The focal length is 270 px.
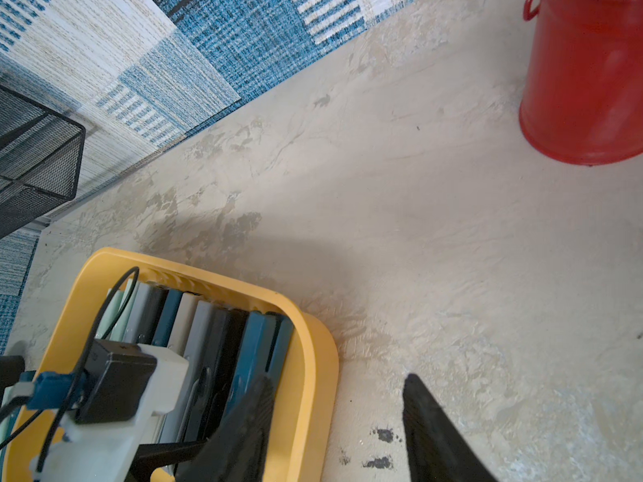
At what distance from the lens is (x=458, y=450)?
0.063 metres

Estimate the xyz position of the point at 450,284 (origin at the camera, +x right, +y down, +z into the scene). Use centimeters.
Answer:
(10.1, 3.1, 20.8)

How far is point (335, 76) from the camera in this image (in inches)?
13.24

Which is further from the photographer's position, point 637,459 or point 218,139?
point 218,139

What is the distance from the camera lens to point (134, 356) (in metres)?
0.167

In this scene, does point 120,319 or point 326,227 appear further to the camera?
point 120,319

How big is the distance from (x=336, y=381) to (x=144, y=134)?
1.669 ft

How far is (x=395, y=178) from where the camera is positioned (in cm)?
25.7

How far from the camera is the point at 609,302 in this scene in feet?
0.525

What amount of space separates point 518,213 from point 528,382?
11.0cm

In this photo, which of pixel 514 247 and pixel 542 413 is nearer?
pixel 542 413

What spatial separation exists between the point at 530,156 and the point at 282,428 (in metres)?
0.293

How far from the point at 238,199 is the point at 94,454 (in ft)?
0.837

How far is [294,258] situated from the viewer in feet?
0.949

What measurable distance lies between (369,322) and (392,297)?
1.09 inches

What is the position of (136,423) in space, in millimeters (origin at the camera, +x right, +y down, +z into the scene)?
(-106, 99, 166)

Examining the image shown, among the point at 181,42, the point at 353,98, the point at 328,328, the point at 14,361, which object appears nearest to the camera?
the point at 328,328

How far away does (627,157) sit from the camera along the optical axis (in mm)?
172

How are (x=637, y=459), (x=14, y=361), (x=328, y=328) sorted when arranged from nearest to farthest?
(x=637, y=459)
(x=328, y=328)
(x=14, y=361)

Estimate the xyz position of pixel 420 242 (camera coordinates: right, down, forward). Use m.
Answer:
(0.085, 0.001, 0.228)

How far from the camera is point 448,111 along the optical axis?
0.249 m

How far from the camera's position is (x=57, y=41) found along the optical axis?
366 millimetres

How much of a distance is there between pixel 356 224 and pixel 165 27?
0.339 m
